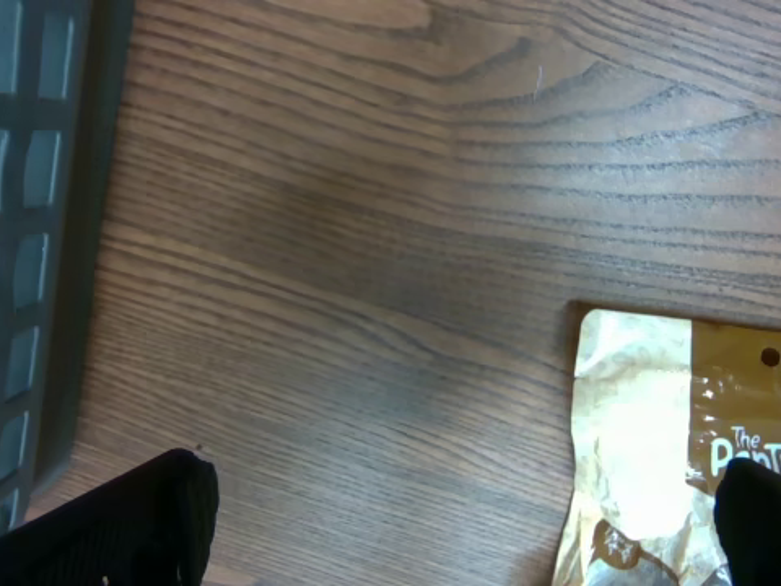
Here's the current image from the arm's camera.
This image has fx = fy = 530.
The packet, left or right of the fingertips, and how much? Use centimetres.
right 10.6
The packet: still ahead of the fingertips after they advance 7 centimetres in the direction they face?
Yes.
